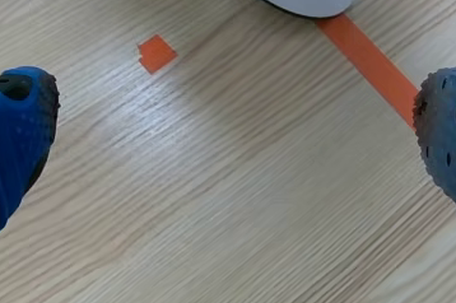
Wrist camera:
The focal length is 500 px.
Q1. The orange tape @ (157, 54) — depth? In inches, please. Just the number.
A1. 11.7

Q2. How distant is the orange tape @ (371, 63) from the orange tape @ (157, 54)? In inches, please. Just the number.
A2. 5.0

